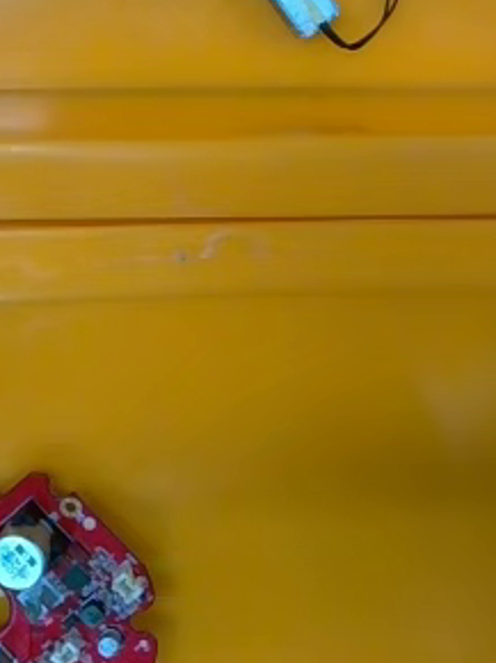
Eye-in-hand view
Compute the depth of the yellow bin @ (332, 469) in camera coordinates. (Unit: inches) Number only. 10.4
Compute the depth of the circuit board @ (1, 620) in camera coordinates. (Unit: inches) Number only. 10.3
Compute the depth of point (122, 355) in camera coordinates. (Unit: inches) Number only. 9.7
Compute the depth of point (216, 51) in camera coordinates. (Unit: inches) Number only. 8.8
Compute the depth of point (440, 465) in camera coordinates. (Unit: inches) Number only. 10.5
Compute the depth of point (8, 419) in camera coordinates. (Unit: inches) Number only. 9.7
